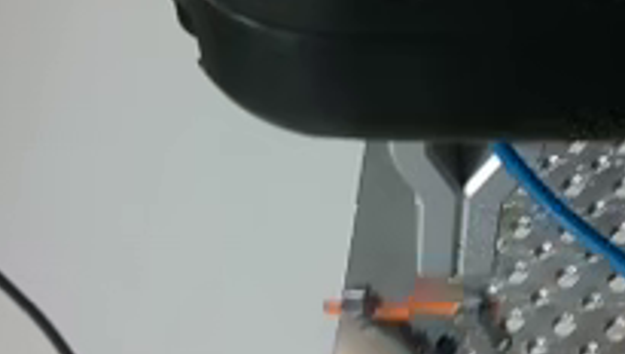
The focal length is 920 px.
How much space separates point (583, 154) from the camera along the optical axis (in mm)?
378

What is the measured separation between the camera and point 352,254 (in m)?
0.391

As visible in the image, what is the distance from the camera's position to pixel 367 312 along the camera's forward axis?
0.208 meters

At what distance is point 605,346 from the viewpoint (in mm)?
343

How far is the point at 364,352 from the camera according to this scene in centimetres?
37.2
